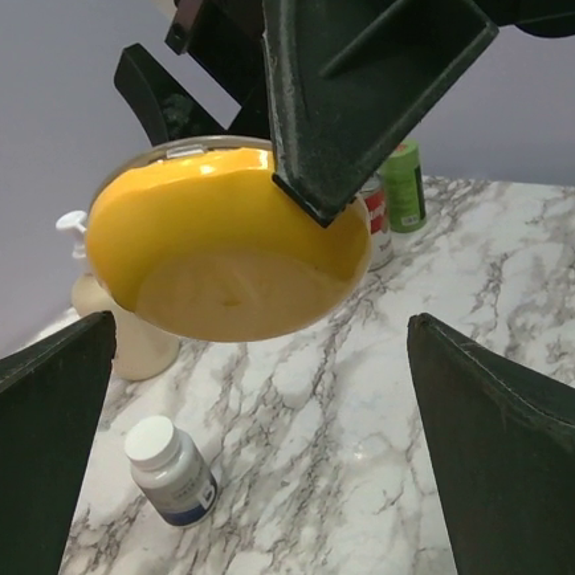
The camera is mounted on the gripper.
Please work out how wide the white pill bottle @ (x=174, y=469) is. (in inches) 2.0
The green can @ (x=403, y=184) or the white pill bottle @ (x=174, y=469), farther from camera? green can
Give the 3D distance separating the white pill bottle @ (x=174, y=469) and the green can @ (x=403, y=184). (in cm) 40.7
